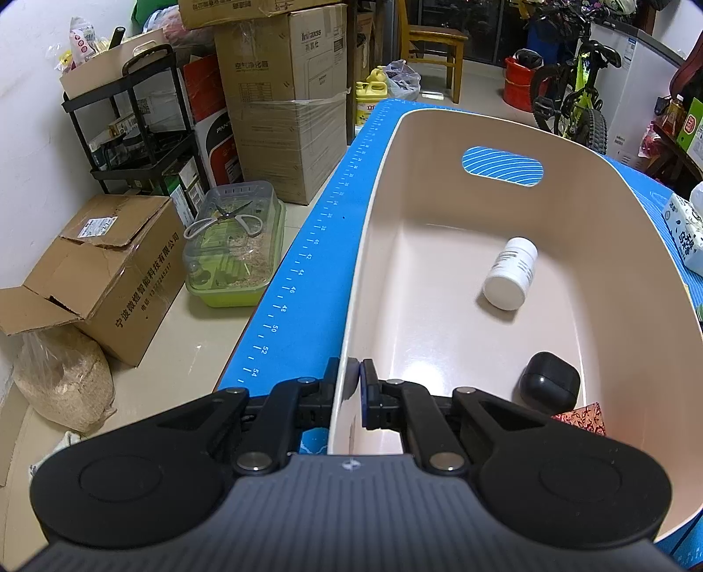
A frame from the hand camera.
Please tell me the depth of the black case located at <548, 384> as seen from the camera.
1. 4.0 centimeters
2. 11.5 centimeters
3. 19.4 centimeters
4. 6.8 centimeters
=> 3
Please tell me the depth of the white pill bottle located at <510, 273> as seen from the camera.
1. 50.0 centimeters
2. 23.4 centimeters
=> 2
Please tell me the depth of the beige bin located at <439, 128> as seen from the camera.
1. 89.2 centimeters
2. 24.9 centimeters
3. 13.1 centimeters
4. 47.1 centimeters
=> 2
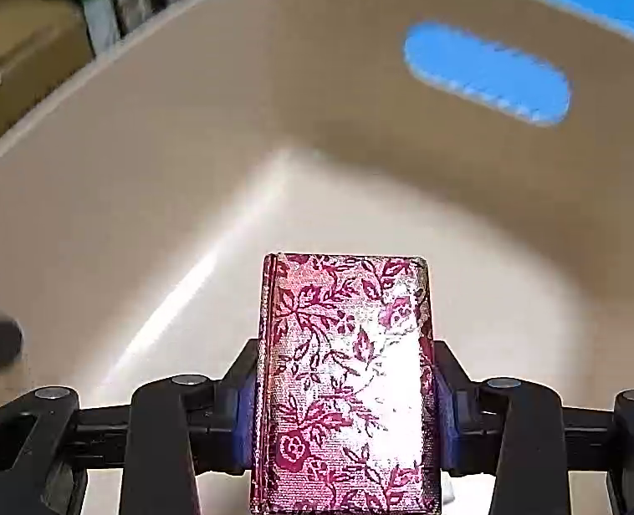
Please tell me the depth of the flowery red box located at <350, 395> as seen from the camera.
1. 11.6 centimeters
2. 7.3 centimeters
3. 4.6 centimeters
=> 1
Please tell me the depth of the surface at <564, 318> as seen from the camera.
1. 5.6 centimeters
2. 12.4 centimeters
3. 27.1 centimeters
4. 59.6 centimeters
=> 3
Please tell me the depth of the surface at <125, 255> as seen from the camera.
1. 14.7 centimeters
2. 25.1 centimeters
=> 2
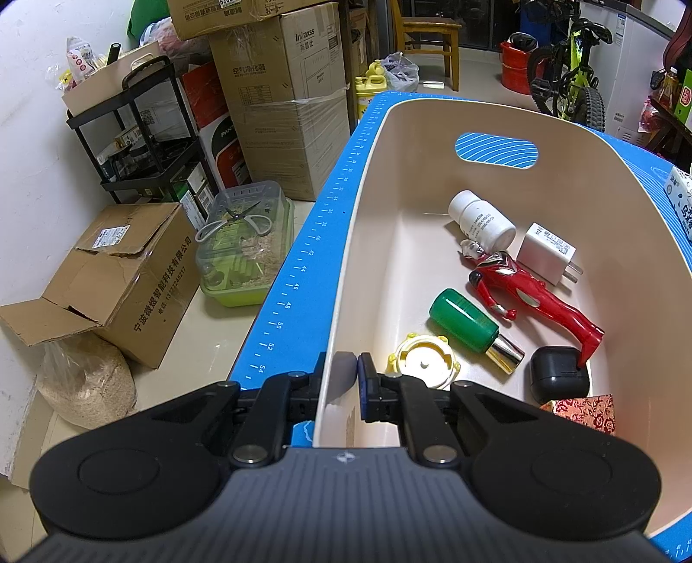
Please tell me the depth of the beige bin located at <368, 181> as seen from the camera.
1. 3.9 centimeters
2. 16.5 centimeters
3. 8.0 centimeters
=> 2
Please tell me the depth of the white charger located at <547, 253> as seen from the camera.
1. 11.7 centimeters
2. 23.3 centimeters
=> 2
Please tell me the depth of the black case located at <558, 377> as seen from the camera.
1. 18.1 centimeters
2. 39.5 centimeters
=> 1
